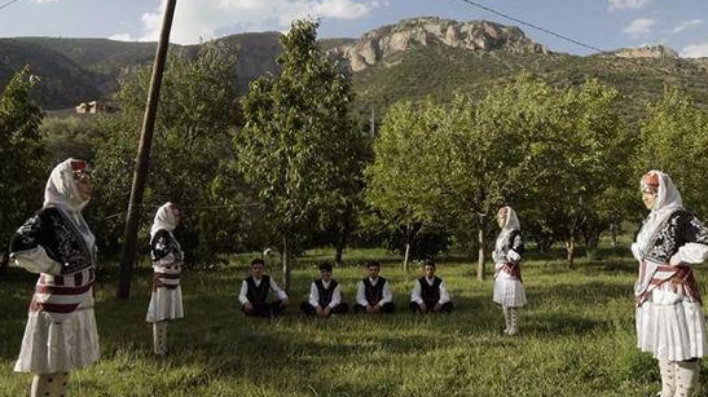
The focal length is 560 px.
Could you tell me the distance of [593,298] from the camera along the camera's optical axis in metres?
13.5

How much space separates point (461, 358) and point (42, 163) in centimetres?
1186

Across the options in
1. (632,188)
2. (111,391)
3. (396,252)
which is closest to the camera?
(111,391)

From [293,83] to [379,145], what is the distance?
10378 mm

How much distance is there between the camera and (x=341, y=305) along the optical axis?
12.3 meters

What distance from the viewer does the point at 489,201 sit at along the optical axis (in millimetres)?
18540

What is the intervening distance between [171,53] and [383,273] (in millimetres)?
28916

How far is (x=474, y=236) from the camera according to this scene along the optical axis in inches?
1010

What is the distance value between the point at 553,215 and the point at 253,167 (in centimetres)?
1561

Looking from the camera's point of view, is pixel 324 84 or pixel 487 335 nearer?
pixel 487 335

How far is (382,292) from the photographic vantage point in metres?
12.6

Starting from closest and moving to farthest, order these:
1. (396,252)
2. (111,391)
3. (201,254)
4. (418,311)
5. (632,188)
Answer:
1. (111,391)
2. (418,311)
3. (201,254)
4. (632,188)
5. (396,252)

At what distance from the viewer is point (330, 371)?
7619mm

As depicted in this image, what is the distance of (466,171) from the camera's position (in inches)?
713

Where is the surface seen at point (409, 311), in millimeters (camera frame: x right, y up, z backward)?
(1250, -2502, -12580)

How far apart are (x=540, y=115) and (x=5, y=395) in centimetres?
1702

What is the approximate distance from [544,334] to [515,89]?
16.7 metres

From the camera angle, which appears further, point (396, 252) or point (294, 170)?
point (396, 252)

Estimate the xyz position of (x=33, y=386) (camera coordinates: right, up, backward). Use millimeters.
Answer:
(-2913, -1702, -5293)

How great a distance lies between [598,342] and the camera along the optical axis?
8522 mm

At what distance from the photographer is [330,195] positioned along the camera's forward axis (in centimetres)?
1360

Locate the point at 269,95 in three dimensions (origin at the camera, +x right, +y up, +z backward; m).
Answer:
(-2.08, 2.58, -13.98)

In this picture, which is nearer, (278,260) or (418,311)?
(418,311)
